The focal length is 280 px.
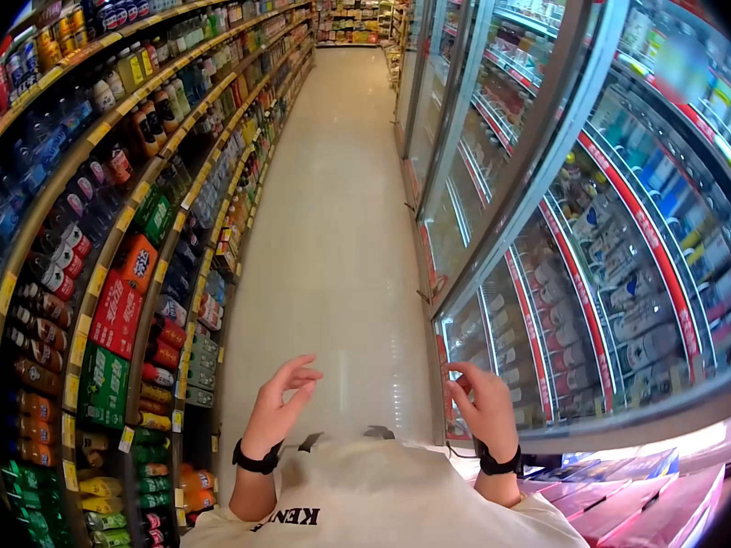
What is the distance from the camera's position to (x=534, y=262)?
78.1cm

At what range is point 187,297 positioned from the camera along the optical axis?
107.4 cm

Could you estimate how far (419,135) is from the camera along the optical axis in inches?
74.81

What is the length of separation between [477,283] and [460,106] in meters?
0.812

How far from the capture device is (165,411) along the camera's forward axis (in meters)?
0.791

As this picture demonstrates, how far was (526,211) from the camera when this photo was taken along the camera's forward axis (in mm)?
740

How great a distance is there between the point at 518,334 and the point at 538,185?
521 mm

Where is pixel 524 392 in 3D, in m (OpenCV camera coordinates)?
(0.512, 0.385, 0.739)

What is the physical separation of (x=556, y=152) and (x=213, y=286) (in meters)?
1.555

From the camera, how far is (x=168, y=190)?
34.35 inches

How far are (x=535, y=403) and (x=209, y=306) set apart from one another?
1.462 meters

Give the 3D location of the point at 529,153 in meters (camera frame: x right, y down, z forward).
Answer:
(0.402, -0.294, 0.553)

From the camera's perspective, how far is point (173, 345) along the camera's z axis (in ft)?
2.938

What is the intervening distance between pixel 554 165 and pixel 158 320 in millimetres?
1367

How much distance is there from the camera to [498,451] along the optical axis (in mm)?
271

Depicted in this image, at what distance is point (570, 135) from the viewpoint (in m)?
0.485

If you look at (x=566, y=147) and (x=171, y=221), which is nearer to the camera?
(x=566, y=147)

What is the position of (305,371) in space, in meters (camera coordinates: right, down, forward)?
(-0.081, 0.132, 0.357)

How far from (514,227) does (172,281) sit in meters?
1.315
